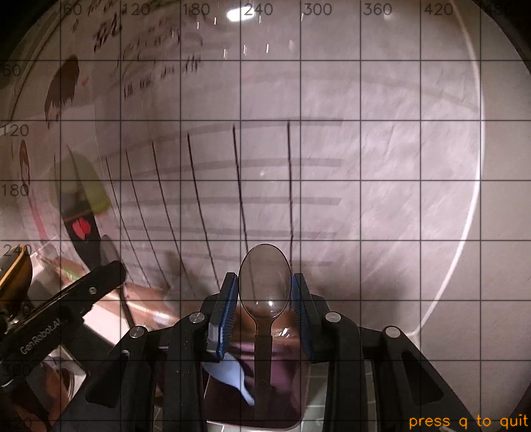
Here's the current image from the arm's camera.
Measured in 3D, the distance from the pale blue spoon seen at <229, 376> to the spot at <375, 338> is 0.18 meters.
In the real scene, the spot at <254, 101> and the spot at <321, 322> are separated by 0.14 meters, point to point.
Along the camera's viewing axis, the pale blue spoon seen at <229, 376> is 0.17 meters out.
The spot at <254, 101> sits 0.13 meters from the camera.
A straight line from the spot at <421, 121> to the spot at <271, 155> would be 0.12 meters long.
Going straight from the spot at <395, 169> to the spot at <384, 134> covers 0.03 meters.
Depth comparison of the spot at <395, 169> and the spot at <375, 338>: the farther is the spot at <395, 169>.
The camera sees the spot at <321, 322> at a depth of 0.07 meters.
